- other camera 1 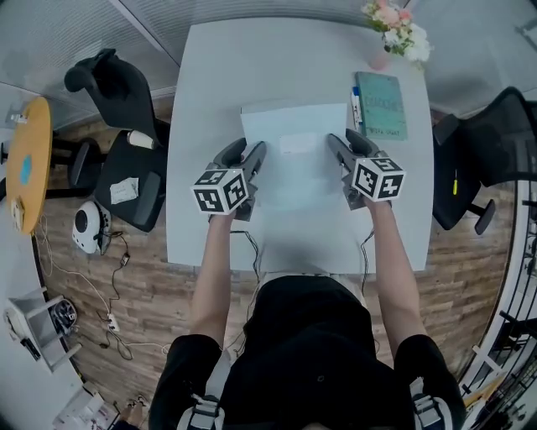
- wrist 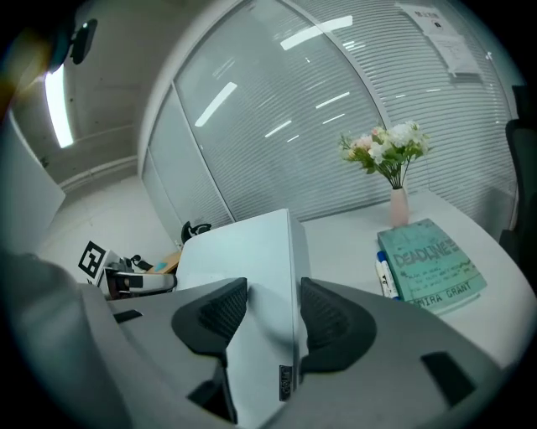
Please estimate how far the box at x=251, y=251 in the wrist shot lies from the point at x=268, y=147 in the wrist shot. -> 71 cm
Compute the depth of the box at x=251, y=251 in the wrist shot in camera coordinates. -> 13 cm
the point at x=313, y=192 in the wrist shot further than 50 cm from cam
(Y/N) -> Y
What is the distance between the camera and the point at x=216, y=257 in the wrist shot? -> 14 cm
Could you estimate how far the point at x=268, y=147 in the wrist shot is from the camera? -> 69 cm
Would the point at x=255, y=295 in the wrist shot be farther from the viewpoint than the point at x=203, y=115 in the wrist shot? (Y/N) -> N
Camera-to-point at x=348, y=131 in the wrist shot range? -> 48 cm
